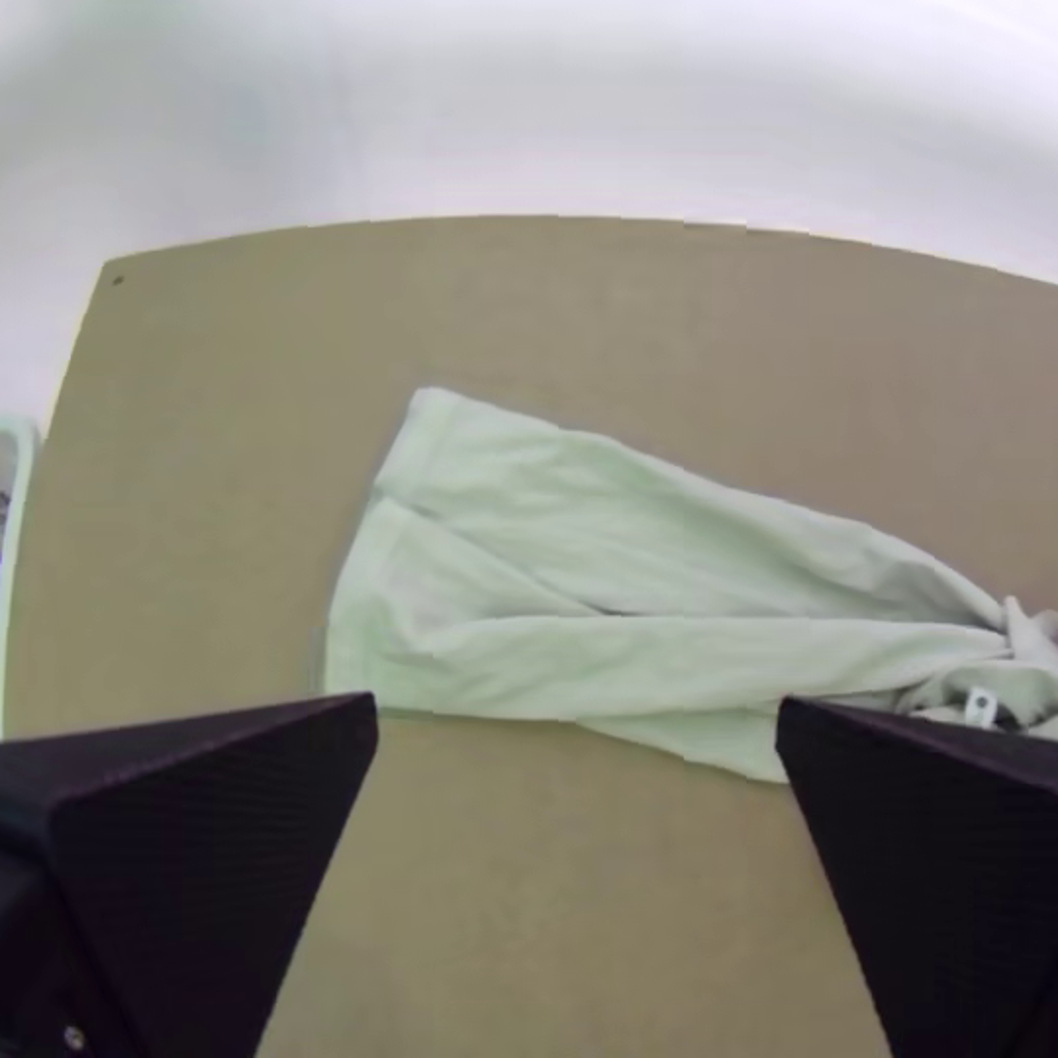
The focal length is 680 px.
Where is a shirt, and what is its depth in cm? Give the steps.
Pixel: (622, 567)
Edge pixels: (693, 761), (770, 497)
Span in the image = sqrt((770 - 693)**2 + (761 - 497)**2) = 275 px
Real span ~ 15.3 cm
Depth = focal length * real span / span in the image = 680 * 15.3 / 275 = 37.8 cm
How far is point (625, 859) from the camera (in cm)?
31.9
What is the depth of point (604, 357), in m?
0.413
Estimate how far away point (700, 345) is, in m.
0.423
